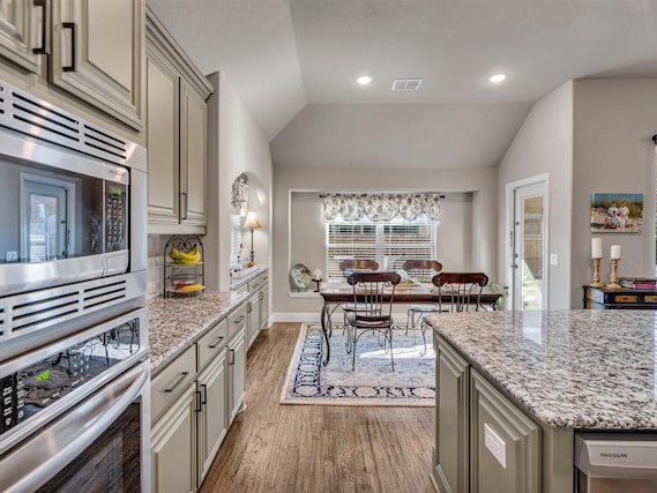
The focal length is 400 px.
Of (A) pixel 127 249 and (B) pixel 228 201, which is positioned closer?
(A) pixel 127 249

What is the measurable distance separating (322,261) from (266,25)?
12.6 feet

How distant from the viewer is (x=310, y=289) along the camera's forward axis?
6106 mm

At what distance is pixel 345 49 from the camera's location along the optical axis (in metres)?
3.48

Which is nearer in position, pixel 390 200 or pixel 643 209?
pixel 643 209

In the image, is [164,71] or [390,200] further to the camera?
[390,200]

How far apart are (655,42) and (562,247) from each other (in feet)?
6.44

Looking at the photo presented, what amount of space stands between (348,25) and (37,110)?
2904 mm

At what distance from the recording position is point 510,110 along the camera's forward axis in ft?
16.3

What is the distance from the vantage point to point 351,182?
589 cm

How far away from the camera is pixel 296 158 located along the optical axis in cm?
572

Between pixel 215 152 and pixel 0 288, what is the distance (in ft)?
8.64

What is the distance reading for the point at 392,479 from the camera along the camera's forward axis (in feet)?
7.24

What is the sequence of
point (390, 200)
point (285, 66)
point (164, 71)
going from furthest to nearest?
point (390, 200), point (285, 66), point (164, 71)

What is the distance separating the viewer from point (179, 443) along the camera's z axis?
163cm

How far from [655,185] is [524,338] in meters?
3.68

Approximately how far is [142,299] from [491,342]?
130cm

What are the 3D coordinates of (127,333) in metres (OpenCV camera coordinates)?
(-0.52, 0.22, 1.02)

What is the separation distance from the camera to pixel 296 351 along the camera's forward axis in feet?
14.8

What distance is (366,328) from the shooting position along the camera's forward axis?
3905 mm

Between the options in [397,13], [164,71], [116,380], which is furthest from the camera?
[397,13]

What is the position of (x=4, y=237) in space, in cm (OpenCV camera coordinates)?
(-52, -2, 63)

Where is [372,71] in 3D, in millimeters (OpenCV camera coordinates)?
(435, -1741, 3943)
